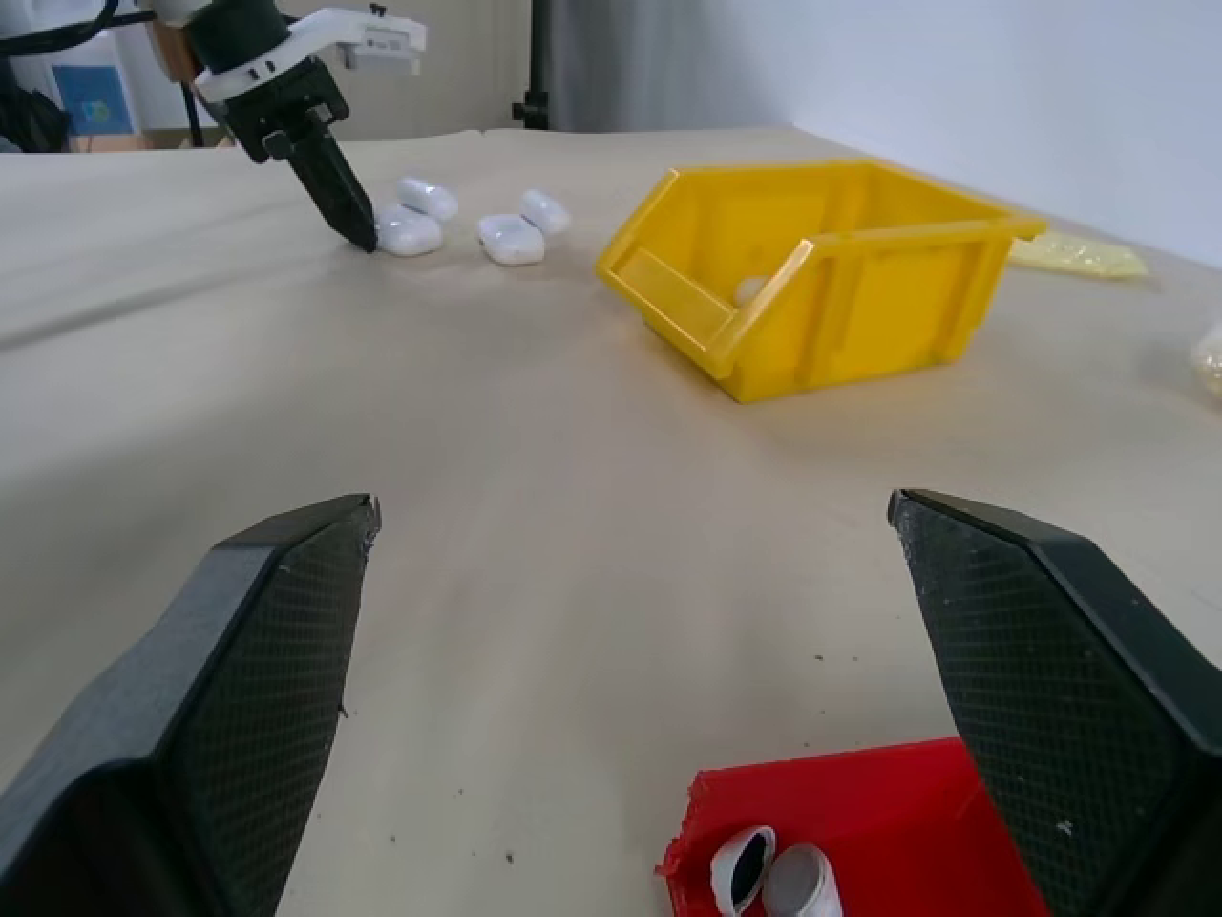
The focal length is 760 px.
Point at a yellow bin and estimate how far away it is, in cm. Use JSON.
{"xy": [860, 268], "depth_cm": 33.4}
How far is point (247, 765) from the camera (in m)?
0.064
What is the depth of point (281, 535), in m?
0.080
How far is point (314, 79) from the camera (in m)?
0.402
